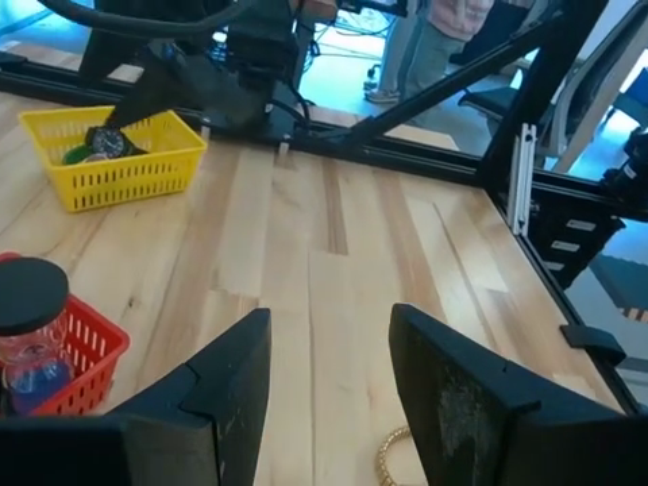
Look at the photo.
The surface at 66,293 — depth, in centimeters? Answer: That's 21 centimeters.
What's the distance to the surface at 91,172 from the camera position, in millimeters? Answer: The surface at 91,172 sits about 377 millimeters away.
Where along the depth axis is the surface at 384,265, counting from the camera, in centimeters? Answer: The depth is 46 centimeters.
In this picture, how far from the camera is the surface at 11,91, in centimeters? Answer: It's about 54 centimeters away.
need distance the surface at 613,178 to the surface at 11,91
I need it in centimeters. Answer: Looks like 89 centimeters.
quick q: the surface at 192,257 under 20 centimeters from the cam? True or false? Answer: false
